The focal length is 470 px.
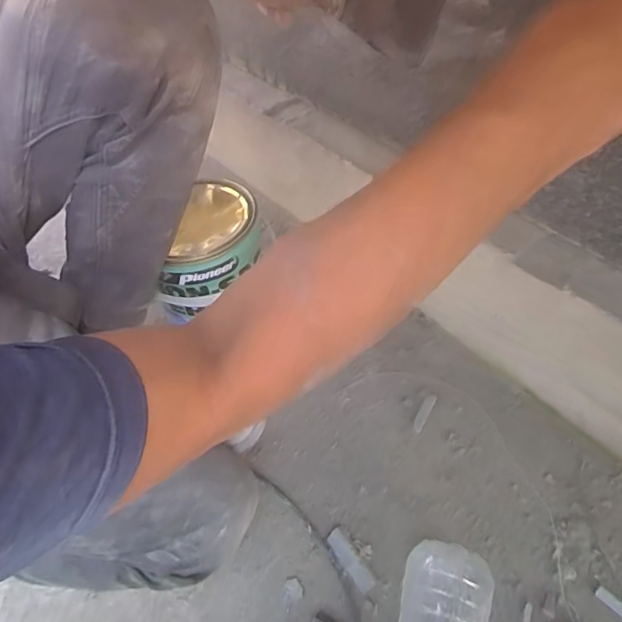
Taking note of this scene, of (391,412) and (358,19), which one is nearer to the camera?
(358,19)

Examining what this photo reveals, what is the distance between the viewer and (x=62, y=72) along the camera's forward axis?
0.345 meters

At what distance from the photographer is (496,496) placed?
1.744 ft

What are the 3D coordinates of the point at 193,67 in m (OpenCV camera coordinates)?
(-0.091, -0.188, 0.365)

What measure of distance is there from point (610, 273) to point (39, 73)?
1.764 feet

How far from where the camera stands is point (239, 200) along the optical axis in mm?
615

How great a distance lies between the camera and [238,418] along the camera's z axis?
0.235 meters

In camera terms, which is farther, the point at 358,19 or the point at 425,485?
the point at 425,485

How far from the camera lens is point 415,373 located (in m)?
0.644

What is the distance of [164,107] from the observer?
14.49 inches

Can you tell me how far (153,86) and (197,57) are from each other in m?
0.045

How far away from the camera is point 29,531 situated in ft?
0.567

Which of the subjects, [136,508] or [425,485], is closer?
[136,508]

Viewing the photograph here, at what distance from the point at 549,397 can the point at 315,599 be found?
0.352 meters

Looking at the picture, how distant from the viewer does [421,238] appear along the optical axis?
21.9 centimetres

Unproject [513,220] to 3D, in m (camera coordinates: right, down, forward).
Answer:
(0.228, -0.101, 0.532)

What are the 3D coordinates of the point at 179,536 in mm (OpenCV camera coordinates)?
(-116, 200, 419)

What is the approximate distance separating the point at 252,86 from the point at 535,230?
557mm

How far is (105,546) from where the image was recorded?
40.1cm

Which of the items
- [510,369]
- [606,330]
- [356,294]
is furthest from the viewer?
[510,369]

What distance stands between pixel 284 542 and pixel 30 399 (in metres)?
0.413

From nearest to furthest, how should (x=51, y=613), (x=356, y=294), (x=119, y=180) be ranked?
(x=356, y=294) < (x=119, y=180) < (x=51, y=613)

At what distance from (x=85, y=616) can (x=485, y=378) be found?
1.786 ft
